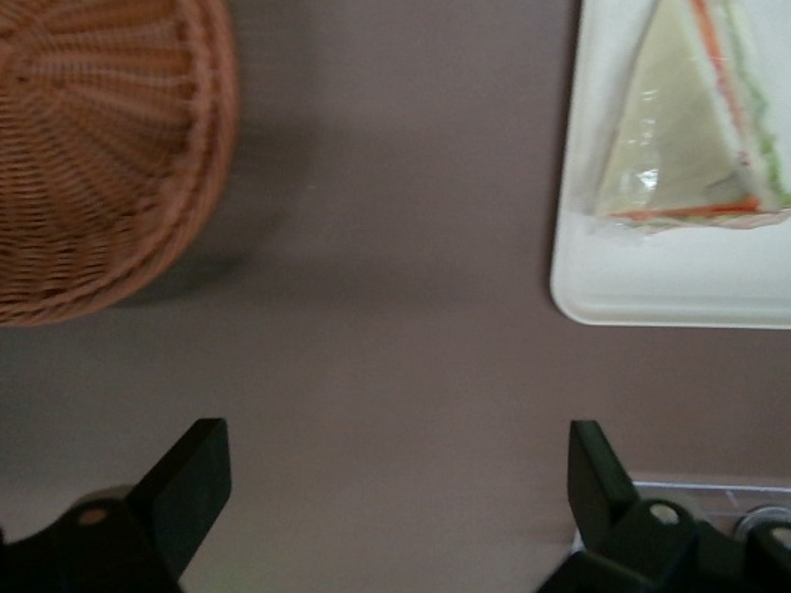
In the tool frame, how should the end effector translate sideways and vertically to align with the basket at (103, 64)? Left: 18.1 cm, then up: 12.4 cm.
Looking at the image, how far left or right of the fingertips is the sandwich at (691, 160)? Right: 15.1 cm.
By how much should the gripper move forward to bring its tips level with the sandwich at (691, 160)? 17.3 cm.
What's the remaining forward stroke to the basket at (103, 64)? 18.5 cm.
